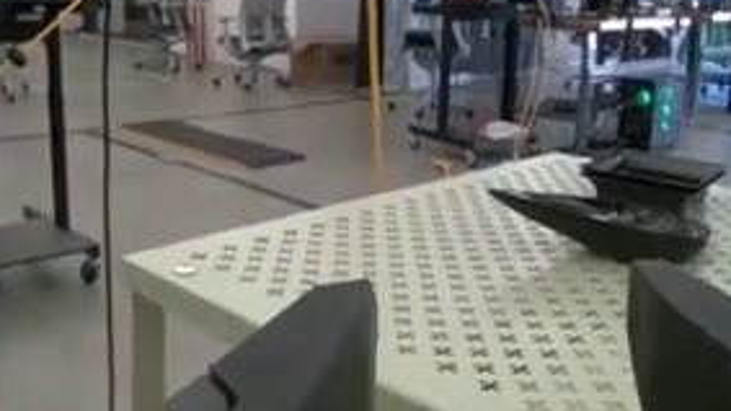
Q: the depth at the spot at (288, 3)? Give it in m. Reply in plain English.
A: Close to 5.46m.
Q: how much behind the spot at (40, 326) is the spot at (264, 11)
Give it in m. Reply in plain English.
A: by 3.02m
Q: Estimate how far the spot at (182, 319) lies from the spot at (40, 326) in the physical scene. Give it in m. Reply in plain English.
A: About 2.40m.
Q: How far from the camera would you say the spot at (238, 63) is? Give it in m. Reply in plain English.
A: It's 5.67m away.
